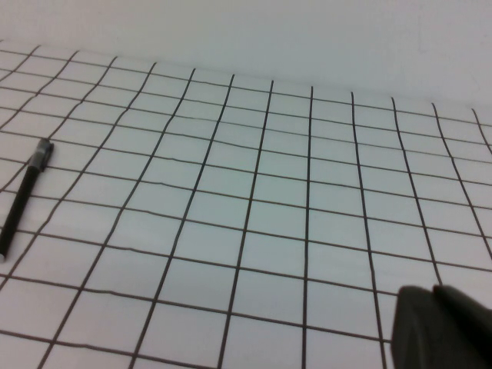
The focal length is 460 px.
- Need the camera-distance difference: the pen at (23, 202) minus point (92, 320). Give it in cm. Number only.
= 7.8
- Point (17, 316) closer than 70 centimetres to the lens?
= Yes.
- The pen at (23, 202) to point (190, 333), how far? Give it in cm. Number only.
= 19.4
